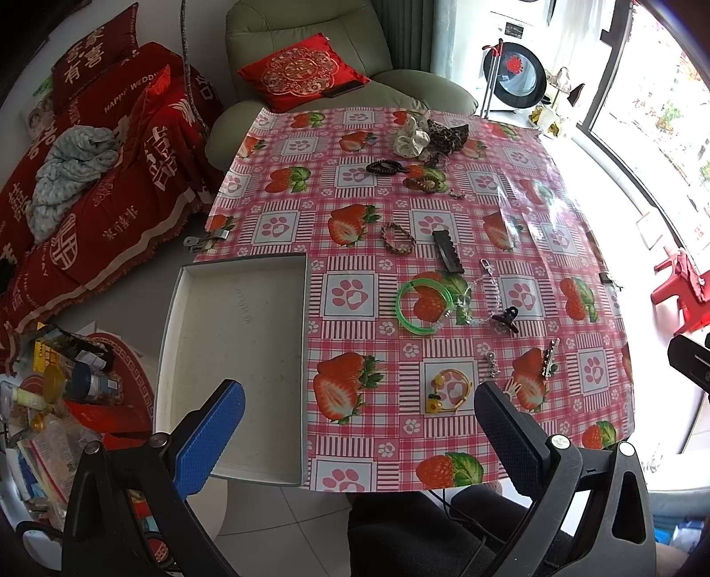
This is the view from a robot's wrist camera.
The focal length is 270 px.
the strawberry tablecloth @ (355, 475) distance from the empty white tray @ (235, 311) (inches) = 10.4
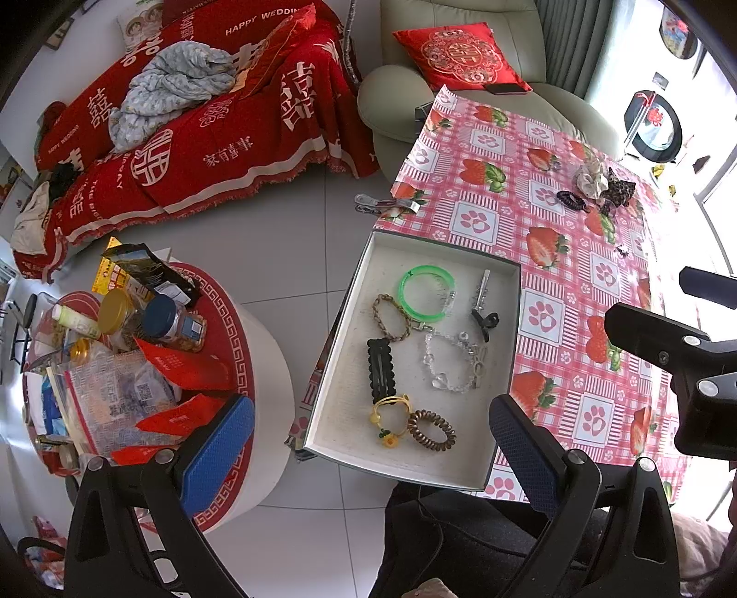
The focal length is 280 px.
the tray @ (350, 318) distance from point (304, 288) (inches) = 26.5
